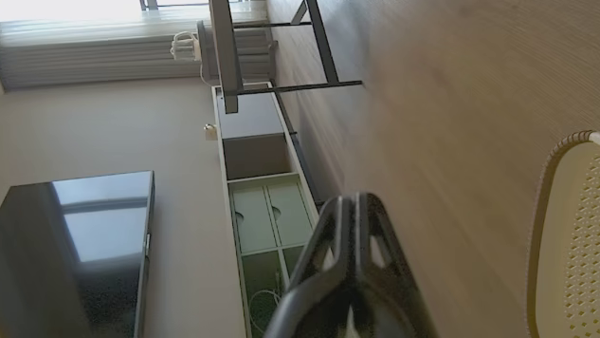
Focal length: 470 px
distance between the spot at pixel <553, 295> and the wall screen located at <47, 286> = 1.96 m
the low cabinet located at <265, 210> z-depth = 1.84 m
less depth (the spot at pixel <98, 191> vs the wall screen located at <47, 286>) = the wall screen located at <47, 286>
